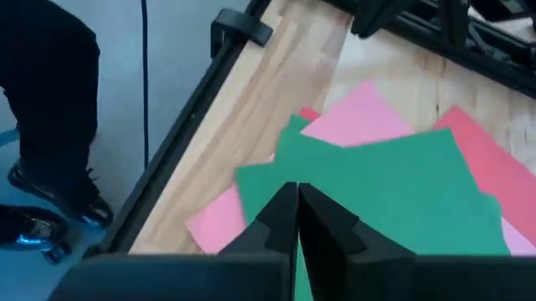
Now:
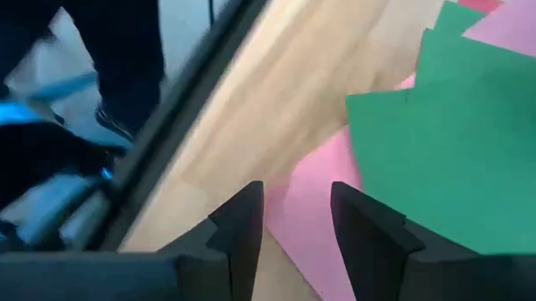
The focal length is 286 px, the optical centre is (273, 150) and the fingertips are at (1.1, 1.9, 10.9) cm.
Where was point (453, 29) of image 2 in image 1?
[295, 129]
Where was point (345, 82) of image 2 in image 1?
[231, 158]
